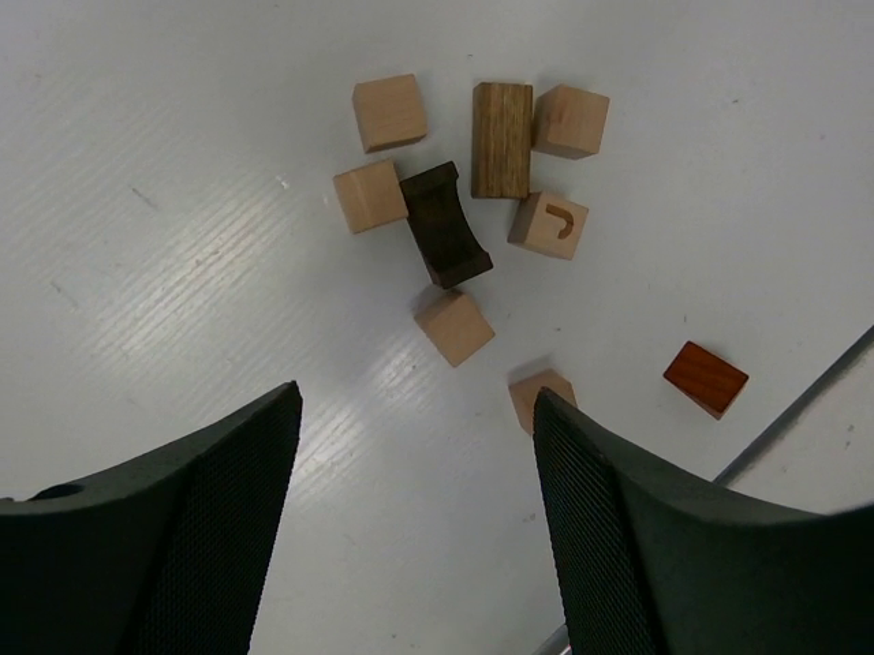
Q: Which side of the plain tan cube at (571, 115) is its far side from the gripper, right or left, as the camera sees it?
A) right
B) left
A: A
Q: To carry something from the plain tan cube at (571, 115) over to the light brown block at (389, 109), which direction in the camera image does the arm travel, right or left?
A) left
B) right
A: A
